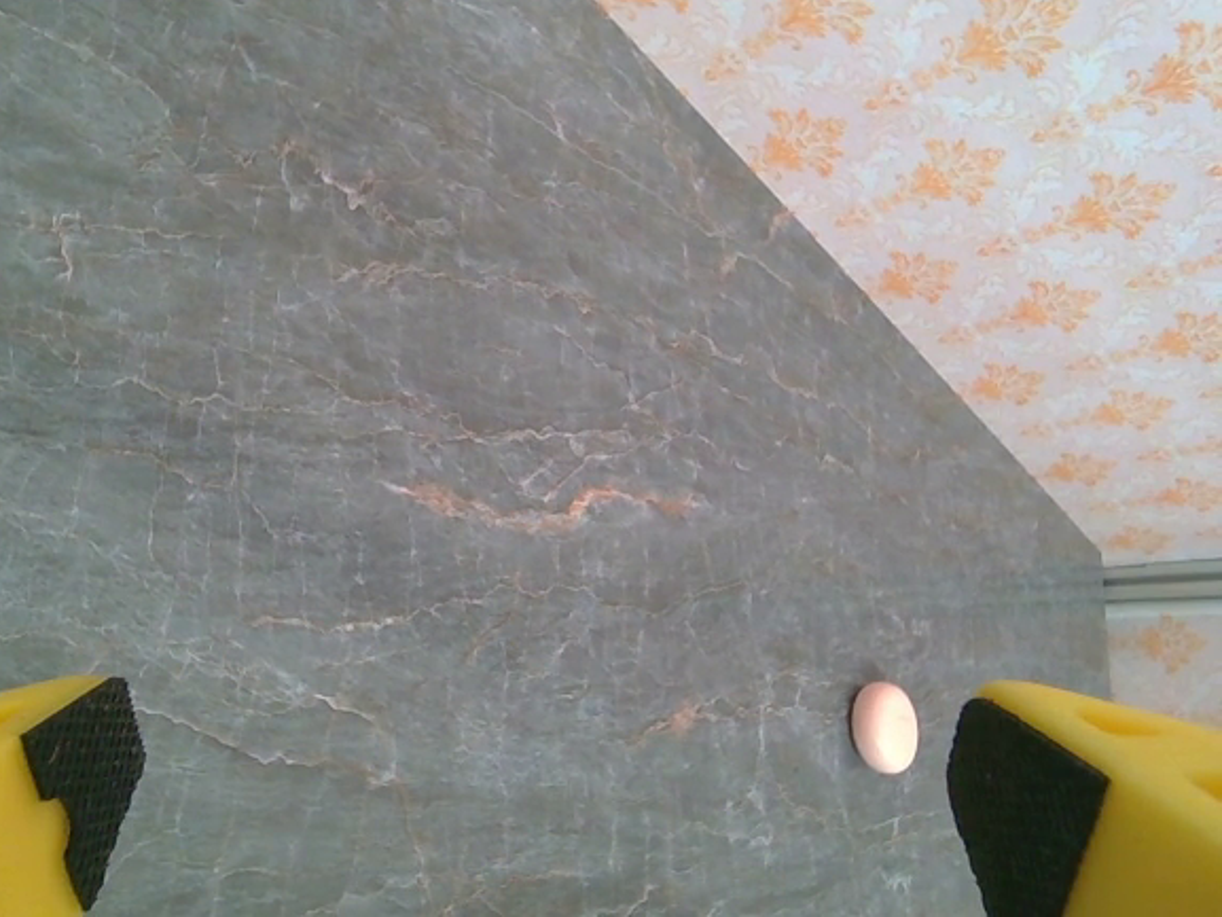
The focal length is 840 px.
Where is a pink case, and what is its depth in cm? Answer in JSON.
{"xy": [884, 725], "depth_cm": 46.7}
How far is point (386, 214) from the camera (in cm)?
34.2
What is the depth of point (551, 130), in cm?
42.1
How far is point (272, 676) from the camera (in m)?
0.272
